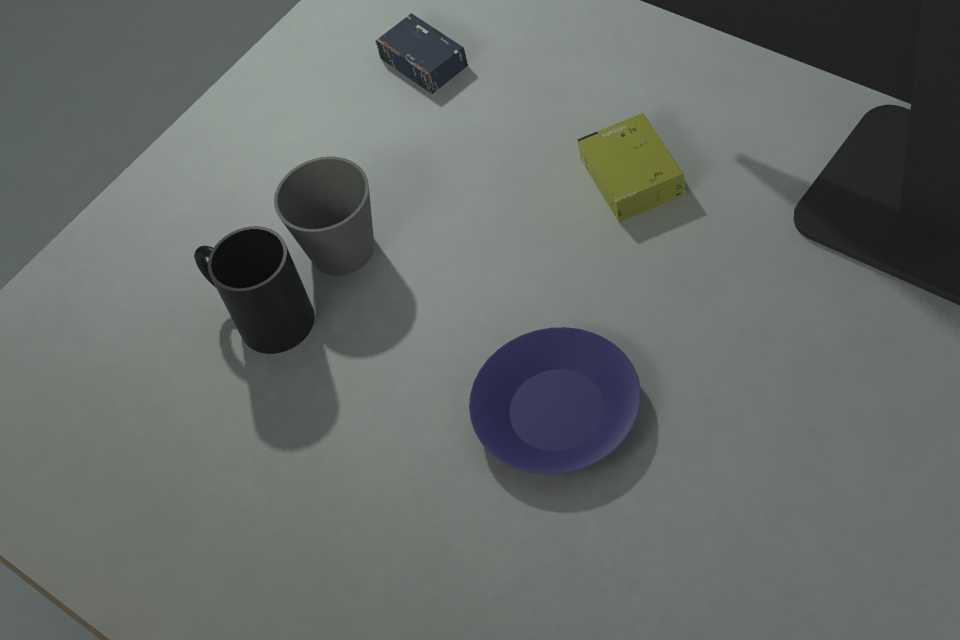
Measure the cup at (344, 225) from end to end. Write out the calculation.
Physical size ≈ 10.5 cm
Opposite edges: (299, 165), (369, 259)
Size in the image = sqrt((369 - 299)^2 + (259 - 165)^2) = 117 px
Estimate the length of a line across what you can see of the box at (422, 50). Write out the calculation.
Physical size ≈ 5.6 cm
Opposite edges: (406, 75), (437, 30)
Size in the image = sqrt((437 - 406)^2 + (75 - 30)^2) = 55 px
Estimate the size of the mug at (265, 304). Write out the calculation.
Physical size ≈ 11.5 cm
Opposite edges: (230, 233), (288, 349)
Size in the image = sqrt((288 - 230)^2 + (349 - 233)^2) = 130 px
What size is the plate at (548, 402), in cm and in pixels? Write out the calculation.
Physical size ≈ 14.2 cm
Opposite edges: (473, 428), (636, 373)
Size in the image = sqrt((636 - 473)^2 + (428 - 373)^2) = 172 px
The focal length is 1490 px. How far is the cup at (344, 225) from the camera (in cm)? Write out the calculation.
Depth = focal length * physical size / size in the image = 1490 * 10.5 / 117 = 133.7 cm
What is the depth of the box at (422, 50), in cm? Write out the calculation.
Depth = focal length * physical size / size in the image = 1490 * 5.6 / 55 = 151.7 cm
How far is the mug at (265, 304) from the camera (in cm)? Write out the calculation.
Depth = focal length * physical size / size in the image = 1490 * 11.5 / 130 = 131.8 cm
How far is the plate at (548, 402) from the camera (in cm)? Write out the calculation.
Depth = focal length * physical size / size in the image = 1490 * 14.2 / 172 = 123.0 cm
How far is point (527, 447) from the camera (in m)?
1.223
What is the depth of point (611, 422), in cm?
122.0
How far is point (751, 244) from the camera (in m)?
1.312
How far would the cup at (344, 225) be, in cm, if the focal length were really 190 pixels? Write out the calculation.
Depth = focal length * physical size / size in the image = 190 * 10.5 / 117 = 17.1 cm
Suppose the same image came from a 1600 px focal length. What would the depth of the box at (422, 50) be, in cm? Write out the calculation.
Depth = focal length * physical size / size in the image = 1600 * 5.6 / 55 = 162.9 cm
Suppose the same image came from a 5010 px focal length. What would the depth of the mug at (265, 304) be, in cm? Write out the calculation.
Depth = focal length * physical size / size in the image = 5010 * 11.5 / 130 = 443.2 cm
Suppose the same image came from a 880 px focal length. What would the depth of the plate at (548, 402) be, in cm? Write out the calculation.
Depth = focal length * physical size / size in the image = 880 * 14.2 / 172 = 72.7 cm
